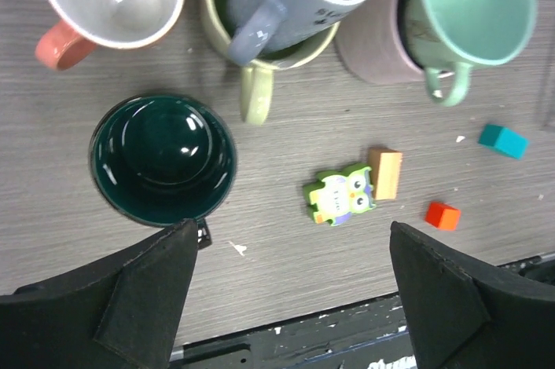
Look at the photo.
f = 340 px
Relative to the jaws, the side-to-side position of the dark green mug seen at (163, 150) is eleven centimetres to the left.
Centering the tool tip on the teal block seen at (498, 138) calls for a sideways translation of twenty-three centimetres to the right.
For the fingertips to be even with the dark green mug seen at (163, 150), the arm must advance twelve centimetres.
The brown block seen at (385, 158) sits twenty-two centimetres from the gripper's fingertips.
